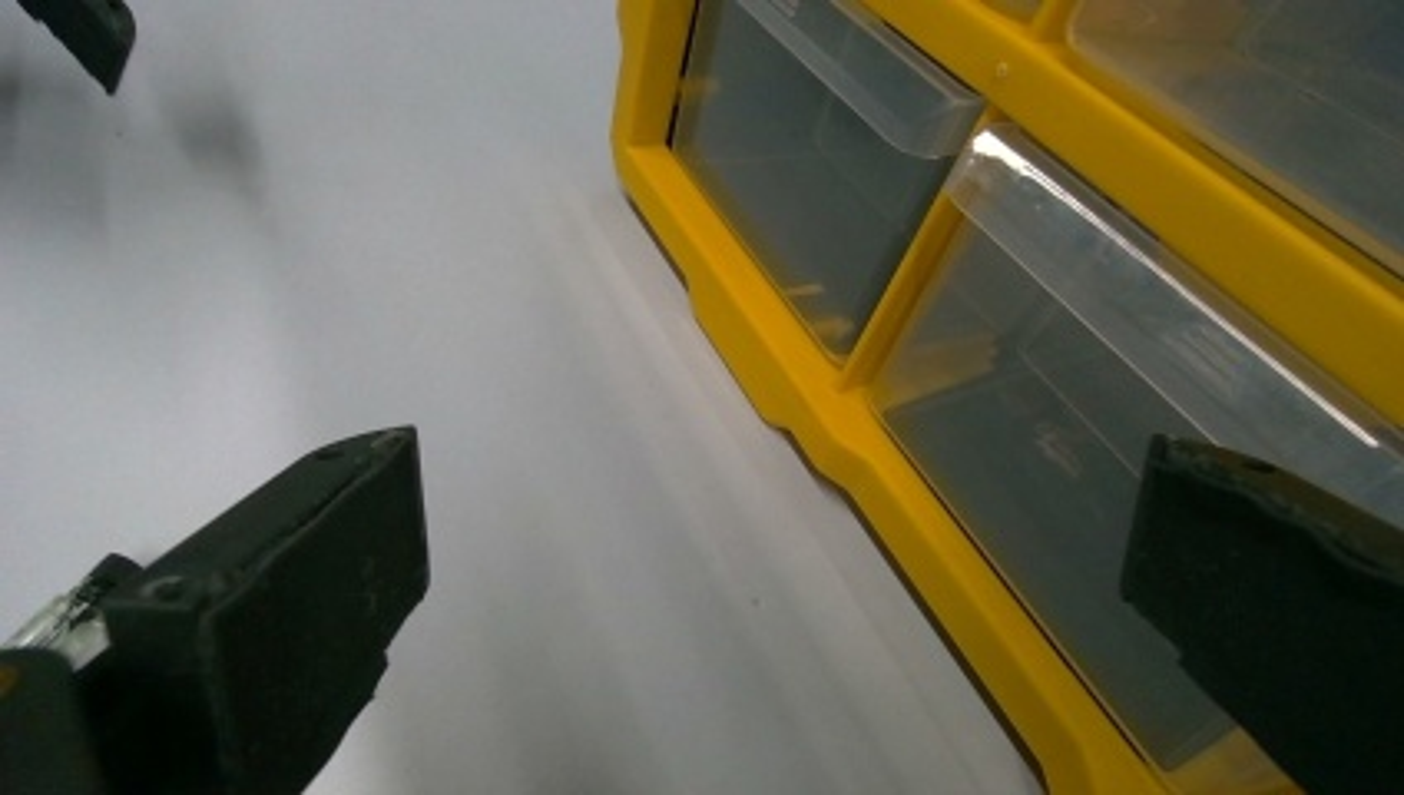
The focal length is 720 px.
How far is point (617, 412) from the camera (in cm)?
20.8
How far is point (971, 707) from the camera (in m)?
0.173
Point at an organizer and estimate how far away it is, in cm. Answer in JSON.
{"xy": [1107, 293], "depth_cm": 12.1}
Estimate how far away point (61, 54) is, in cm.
25.8
